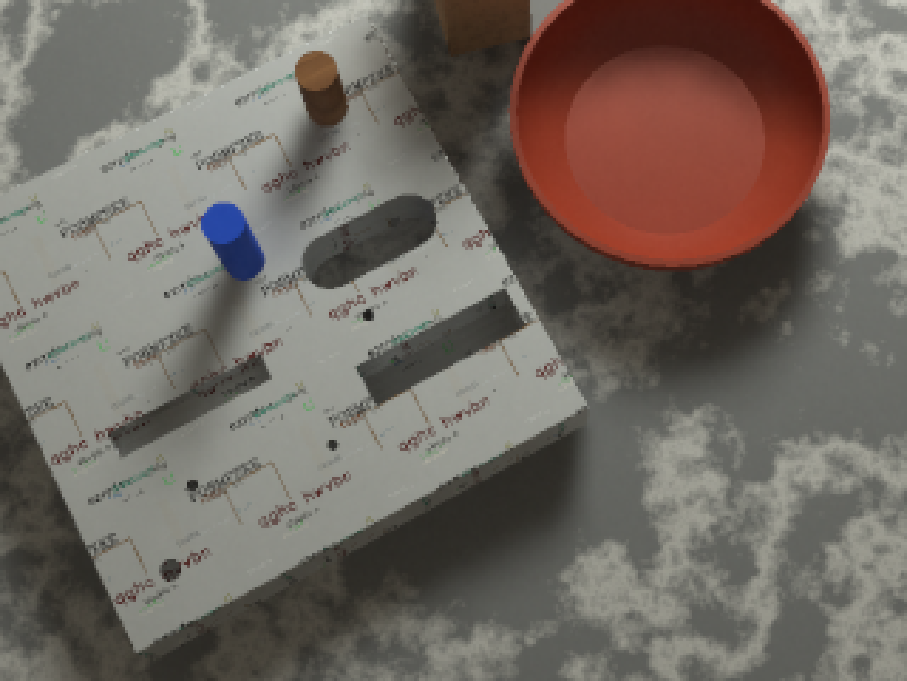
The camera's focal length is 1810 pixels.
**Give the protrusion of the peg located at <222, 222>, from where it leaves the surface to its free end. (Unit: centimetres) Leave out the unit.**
5.3

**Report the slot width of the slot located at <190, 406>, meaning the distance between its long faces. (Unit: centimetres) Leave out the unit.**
1.2

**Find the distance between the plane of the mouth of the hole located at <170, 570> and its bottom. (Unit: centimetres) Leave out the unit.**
0.6

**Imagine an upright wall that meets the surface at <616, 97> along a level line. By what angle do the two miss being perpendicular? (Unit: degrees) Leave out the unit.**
0

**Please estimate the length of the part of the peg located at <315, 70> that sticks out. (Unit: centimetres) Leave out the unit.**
4.2

